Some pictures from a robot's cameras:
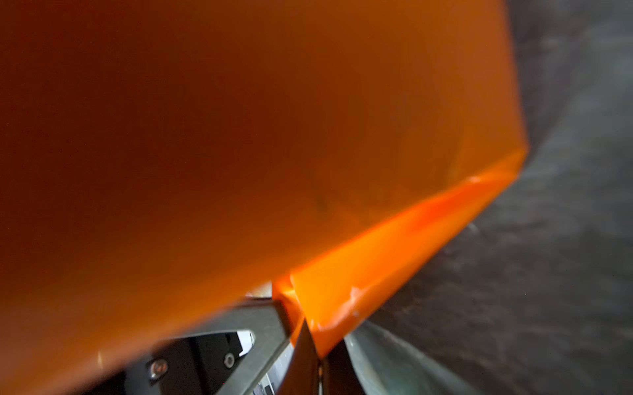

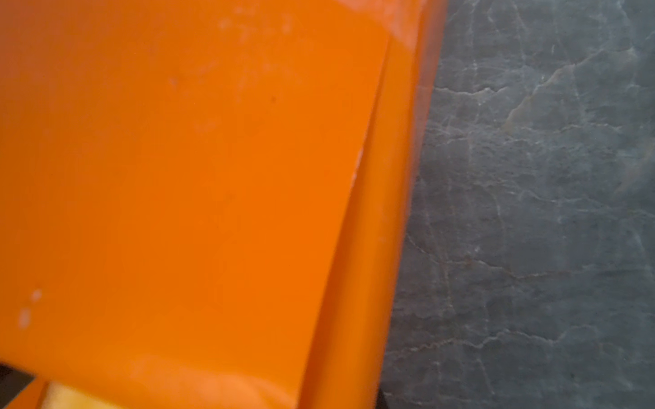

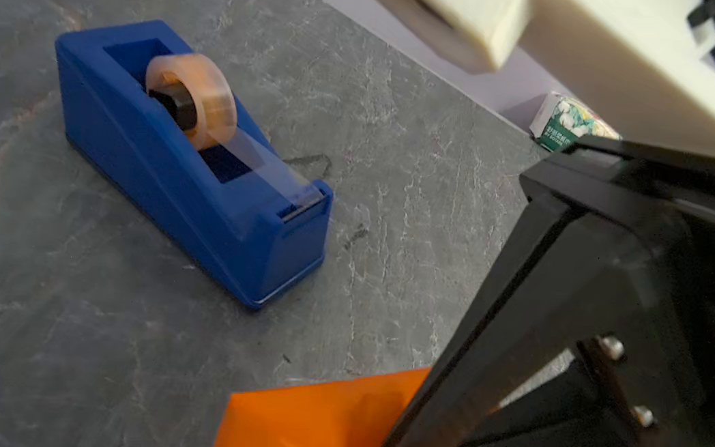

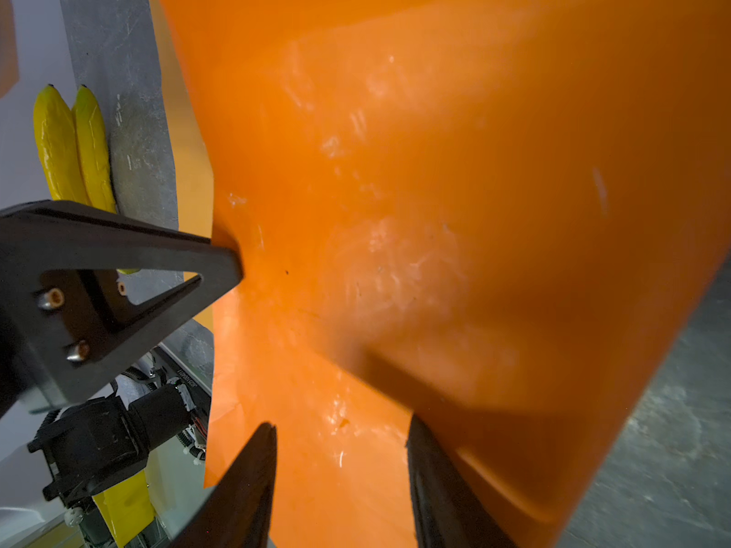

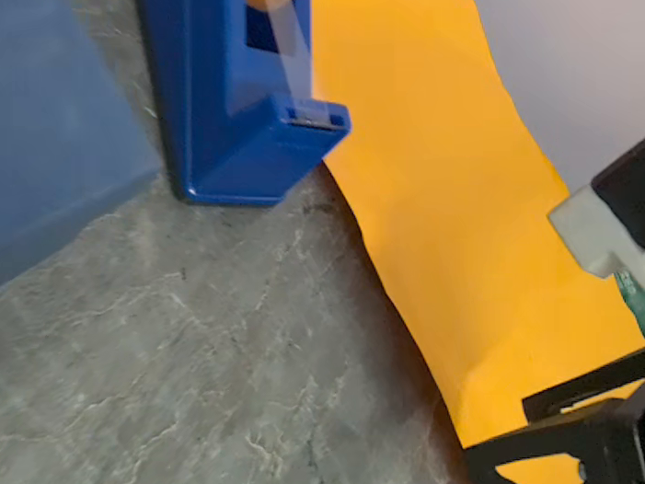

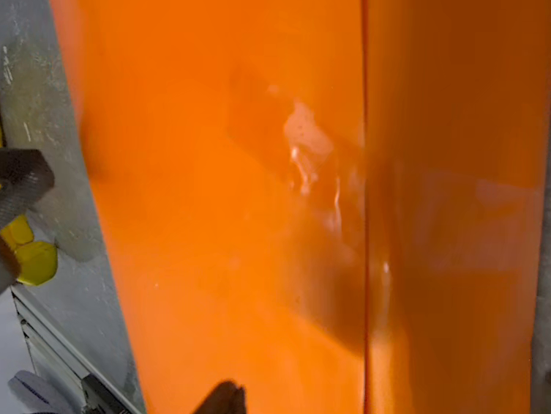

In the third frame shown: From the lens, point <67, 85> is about 29.5 cm away.
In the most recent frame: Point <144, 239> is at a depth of 16.0 cm.
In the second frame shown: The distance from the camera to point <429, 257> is 12.4 cm.
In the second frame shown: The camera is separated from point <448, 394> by 11.2 cm.
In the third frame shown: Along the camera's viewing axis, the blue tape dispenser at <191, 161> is 26.9 cm out.
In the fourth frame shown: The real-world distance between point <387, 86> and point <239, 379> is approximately 13.7 cm.
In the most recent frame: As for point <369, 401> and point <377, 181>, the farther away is point <369, 401>.
